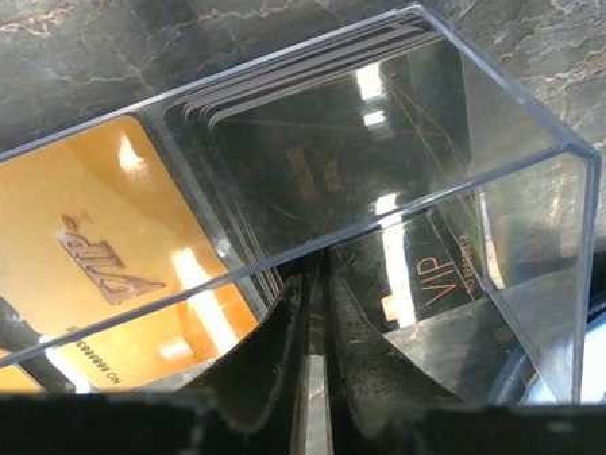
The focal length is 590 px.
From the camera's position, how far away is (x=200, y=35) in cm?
12.4

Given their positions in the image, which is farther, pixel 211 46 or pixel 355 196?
pixel 355 196

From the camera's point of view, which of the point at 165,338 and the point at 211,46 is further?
the point at 165,338

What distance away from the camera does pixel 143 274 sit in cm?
15.3

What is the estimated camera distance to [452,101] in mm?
141

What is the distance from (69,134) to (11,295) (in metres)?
0.05

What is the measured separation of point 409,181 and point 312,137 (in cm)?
2.8

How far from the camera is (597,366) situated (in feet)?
0.76

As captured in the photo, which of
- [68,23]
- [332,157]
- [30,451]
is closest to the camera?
[30,451]

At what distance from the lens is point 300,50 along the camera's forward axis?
0.13 meters

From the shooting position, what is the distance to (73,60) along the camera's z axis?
122mm

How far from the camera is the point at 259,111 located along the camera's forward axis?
134 millimetres

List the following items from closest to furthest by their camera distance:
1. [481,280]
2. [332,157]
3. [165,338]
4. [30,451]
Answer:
1. [30,451]
2. [332,157]
3. [165,338]
4. [481,280]

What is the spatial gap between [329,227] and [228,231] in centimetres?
2.6

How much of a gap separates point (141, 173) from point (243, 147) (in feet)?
0.08

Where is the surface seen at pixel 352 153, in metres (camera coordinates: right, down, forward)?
(0.012, -0.018, 0.141)

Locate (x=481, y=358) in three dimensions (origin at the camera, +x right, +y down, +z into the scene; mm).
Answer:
(70, 51, 228)

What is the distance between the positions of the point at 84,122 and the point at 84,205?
0.02 m

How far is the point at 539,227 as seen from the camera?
18.2 cm

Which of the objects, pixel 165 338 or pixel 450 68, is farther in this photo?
pixel 165 338

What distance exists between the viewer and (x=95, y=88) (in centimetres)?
12.7

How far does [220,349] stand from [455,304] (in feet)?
0.27

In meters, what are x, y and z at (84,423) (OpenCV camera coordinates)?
(-0.012, 0.011, 0.033)
